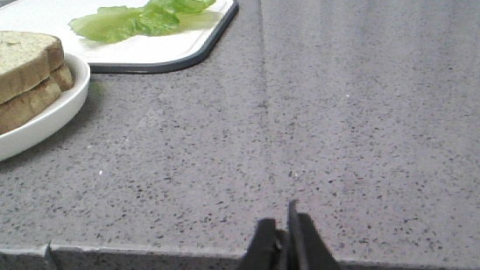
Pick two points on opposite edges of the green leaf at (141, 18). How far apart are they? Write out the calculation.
True span ≈ 13.6 cm
Edge pixels: (74, 30), (207, 8)
Span in the image = √((207 - 74)² + (30 - 8)²) = 135 px
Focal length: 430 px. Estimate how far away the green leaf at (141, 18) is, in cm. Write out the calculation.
Depth = focal length · true span / span in the image = 430 · 13.6 / 135 = 43.3 cm
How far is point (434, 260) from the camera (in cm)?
19.2
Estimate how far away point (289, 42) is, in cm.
43.8
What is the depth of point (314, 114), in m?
0.308
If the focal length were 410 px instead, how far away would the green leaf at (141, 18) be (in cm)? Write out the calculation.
Depth = focal length · true span / span in the image = 410 · 13.6 / 135 = 41.3 cm
